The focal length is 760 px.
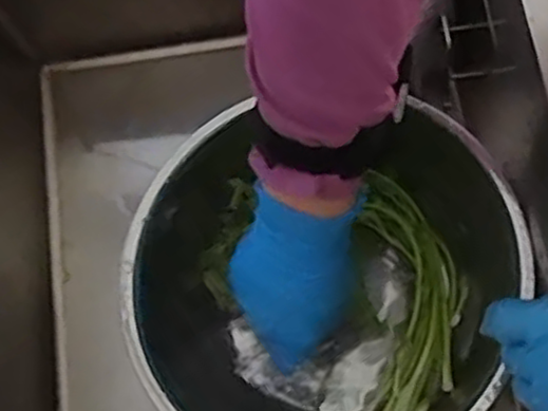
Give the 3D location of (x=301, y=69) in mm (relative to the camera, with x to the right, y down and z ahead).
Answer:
(13, -60, 334)

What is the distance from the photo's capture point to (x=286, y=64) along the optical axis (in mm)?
335

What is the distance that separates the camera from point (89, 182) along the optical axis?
0.650m

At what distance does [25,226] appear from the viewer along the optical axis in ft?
2.003

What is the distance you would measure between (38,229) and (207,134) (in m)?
0.180

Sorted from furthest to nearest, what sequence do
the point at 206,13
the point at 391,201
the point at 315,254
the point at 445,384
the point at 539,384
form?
the point at 206,13
the point at 391,201
the point at 445,384
the point at 315,254
the point at 539,384

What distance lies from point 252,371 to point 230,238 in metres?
0.100

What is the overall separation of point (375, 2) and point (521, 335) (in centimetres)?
15.9

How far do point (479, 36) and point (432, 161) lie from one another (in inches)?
4.50

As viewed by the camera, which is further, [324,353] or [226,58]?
[226,58]

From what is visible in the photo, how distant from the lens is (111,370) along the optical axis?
23.40 inches

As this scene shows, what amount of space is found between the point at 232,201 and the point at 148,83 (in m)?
0.153

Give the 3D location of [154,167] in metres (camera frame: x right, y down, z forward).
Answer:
(-0.099, -0.032, 0.664)

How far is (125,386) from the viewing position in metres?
0.595

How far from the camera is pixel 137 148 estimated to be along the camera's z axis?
0.668 metres

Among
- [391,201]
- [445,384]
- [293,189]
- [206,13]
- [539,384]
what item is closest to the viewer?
[539,384]

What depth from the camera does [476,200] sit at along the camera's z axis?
1.947ft

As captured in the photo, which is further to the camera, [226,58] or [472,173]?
[226,58]

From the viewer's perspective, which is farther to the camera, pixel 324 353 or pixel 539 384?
pixel 324 353

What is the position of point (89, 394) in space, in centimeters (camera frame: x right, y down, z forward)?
(-13.3, 13.9, 58.5)

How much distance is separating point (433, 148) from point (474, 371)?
0.190 metres

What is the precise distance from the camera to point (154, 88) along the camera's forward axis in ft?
2.172

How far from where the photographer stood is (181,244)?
552mm
